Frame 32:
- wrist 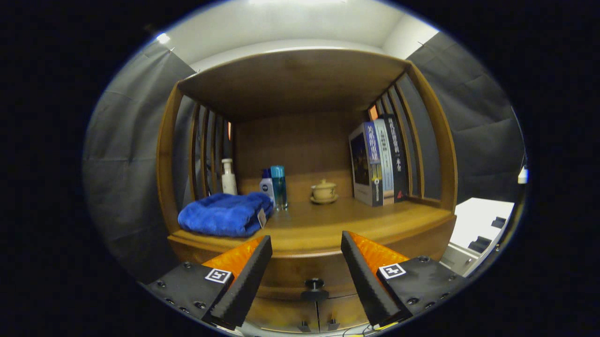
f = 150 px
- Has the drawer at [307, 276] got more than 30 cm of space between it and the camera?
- No.
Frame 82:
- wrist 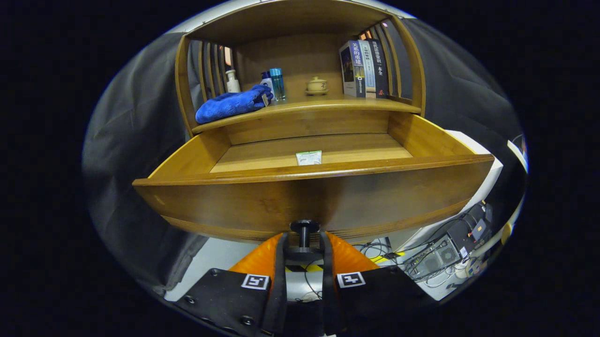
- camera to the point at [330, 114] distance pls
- About 37.2 cm.
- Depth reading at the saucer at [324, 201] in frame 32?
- About 44.6 cm.
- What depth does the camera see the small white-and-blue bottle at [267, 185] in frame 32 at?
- About 45.2 cm.
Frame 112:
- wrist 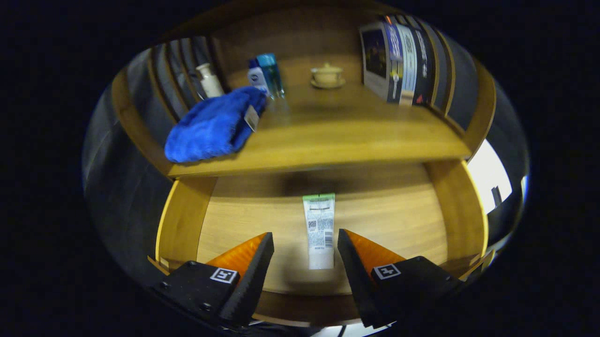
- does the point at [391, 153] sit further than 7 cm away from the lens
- Yes.
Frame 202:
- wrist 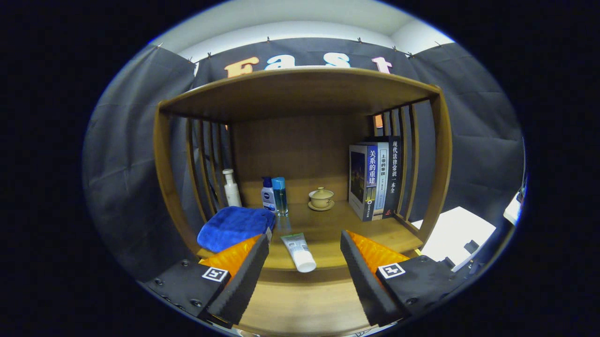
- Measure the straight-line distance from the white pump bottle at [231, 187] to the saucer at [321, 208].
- About 30.3 cm.
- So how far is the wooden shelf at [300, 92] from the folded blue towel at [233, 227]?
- About 37.1 cm.
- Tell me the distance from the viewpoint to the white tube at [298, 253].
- About 26.0 cm.
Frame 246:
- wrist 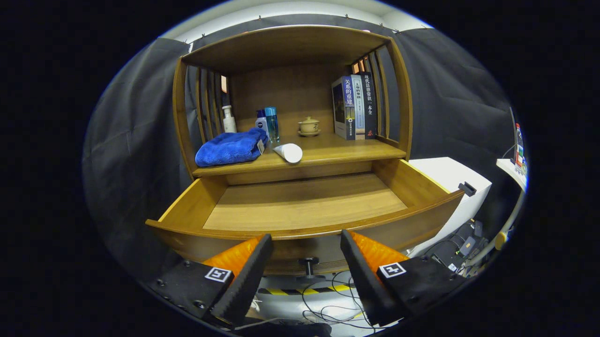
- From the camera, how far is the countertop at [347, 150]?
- About 35.7 cm.
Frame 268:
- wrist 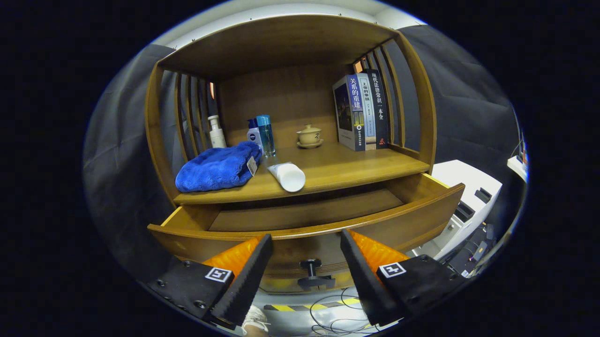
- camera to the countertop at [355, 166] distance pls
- About 28.9 cm.
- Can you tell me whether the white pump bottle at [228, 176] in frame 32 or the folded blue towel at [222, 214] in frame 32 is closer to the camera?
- The folded blue towel.
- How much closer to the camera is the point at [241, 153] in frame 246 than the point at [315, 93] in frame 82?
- 14.4 cm.
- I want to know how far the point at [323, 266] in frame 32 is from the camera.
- About 17.1 cm.
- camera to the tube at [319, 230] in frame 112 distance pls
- About 22.9 cm.
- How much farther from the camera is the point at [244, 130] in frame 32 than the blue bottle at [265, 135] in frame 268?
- 11.5 cm.
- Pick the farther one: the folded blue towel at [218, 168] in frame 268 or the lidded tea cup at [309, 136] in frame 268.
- The lidded tea cup.
